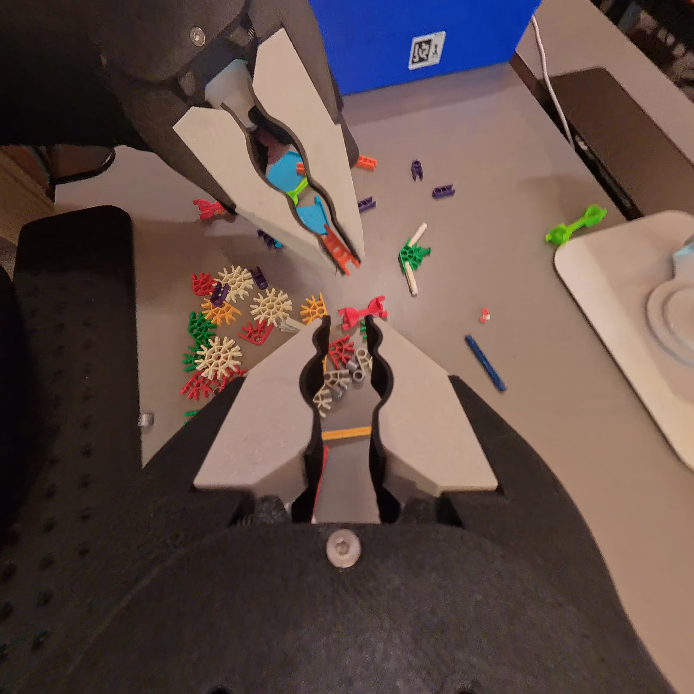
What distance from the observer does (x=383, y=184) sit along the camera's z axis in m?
0.324

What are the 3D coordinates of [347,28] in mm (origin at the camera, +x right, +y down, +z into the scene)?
(0, -336, 307)

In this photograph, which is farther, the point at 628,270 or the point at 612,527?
the point at 628,270

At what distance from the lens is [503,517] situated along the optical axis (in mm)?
58

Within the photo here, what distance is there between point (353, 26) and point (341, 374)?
367 mm

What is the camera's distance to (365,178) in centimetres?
32.8

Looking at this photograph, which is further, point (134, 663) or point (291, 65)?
point (291, 65)

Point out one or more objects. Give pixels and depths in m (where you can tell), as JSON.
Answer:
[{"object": "red bow-shaped connector", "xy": [362, 312]}, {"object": "blue bin", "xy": [375, 45], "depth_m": 0.330}, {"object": "grey table", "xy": [488, 150], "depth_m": 0.339}]

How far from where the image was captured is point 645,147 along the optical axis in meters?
0.337

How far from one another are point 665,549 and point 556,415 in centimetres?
10.9

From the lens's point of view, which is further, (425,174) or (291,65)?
(425,174)

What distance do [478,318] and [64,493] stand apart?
1.152 ft

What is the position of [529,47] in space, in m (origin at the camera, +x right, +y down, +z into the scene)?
(0.252, -0.412, 0.401)

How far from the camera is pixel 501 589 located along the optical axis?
0.045 m

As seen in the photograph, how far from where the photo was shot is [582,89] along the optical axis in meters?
0.371

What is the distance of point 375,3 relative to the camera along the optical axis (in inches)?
11.58

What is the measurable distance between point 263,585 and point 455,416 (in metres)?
0.058

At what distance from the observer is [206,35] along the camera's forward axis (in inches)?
4.76
